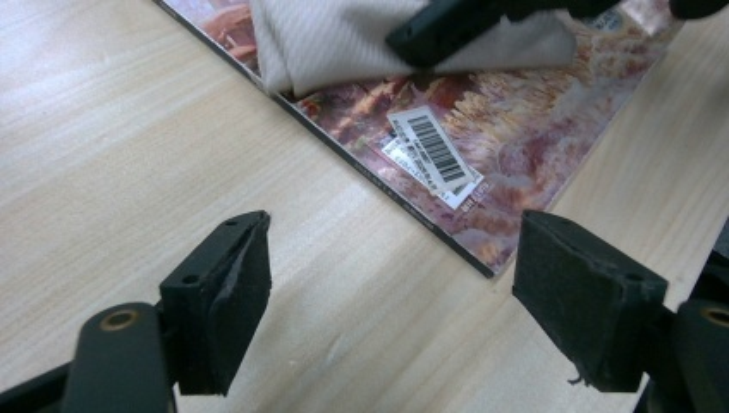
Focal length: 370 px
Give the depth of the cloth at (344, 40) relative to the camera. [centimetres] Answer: 14.3 centimetres.
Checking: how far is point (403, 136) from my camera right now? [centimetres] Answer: 14.7 centimetres.
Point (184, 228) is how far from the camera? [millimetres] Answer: 128 millimetres.
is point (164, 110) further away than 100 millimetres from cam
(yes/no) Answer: Yes.
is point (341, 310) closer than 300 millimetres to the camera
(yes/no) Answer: Yes.
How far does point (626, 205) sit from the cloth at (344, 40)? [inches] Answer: 5.2 inches.
